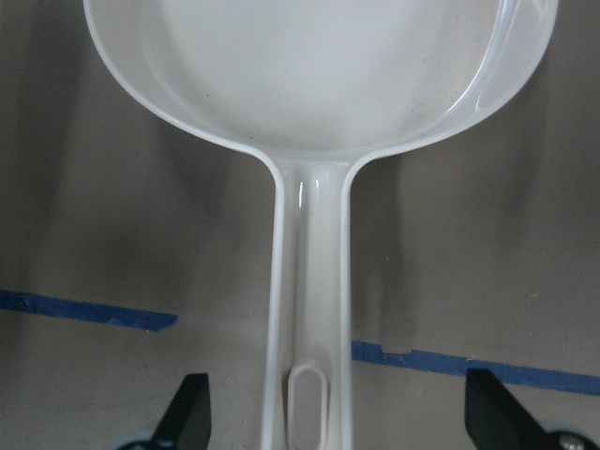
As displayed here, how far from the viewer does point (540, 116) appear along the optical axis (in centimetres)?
23.3

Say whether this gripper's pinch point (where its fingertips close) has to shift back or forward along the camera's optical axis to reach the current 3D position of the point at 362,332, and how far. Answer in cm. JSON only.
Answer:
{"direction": "forward", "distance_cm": 6.8}

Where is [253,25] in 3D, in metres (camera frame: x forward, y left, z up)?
(0.237, 0.026, 0.108)

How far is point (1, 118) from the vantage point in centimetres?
24.1

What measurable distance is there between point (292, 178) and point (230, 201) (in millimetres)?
71

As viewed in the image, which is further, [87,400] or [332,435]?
[87,400]

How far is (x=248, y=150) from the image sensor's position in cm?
18.5

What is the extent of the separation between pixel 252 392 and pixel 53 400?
0.106 metres

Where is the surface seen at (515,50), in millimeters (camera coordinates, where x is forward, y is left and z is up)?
(208, -102, 84)

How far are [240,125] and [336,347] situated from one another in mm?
131

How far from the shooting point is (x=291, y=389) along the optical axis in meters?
0.153

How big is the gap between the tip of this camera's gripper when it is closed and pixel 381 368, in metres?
0.074

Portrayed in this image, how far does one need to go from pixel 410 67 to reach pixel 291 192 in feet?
0.373

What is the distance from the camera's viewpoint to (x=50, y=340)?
0.761ft

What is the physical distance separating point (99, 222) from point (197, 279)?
6.2 cm

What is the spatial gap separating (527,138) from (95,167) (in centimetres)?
23.4

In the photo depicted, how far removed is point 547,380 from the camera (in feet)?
0.732

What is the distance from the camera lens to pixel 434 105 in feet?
0.758

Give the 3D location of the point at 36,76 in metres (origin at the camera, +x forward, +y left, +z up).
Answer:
(0.242, 0.148, 0.083)

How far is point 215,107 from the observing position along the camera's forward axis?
0.232 m

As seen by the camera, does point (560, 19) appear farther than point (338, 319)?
Yes

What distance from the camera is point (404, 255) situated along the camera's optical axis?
230 mm

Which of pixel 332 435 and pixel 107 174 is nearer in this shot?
pixel 332 435

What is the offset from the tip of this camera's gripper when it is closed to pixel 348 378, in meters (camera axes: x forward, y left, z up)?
(-0.012, -0.004, 0.005)

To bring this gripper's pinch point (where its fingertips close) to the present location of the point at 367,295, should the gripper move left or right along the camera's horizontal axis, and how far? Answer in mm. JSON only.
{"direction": "right", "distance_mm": 23}
